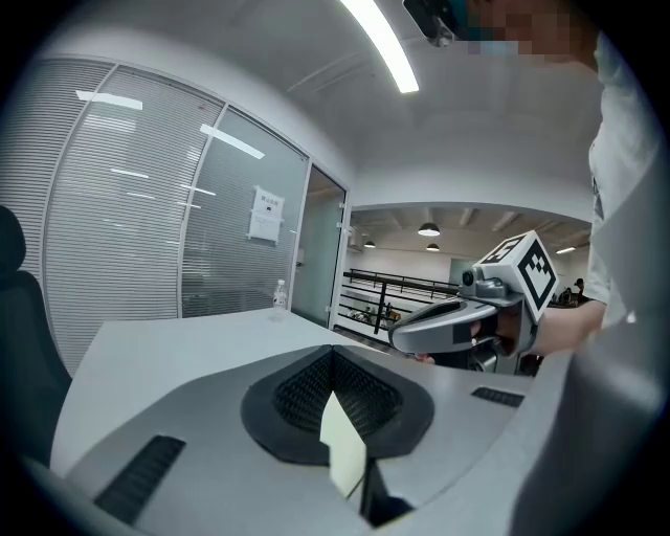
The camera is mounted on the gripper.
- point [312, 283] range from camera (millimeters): 2291
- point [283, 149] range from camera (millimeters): 1391
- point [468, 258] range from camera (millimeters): 3938
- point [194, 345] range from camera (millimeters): 414
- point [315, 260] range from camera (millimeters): 2254
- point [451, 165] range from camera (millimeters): 1683
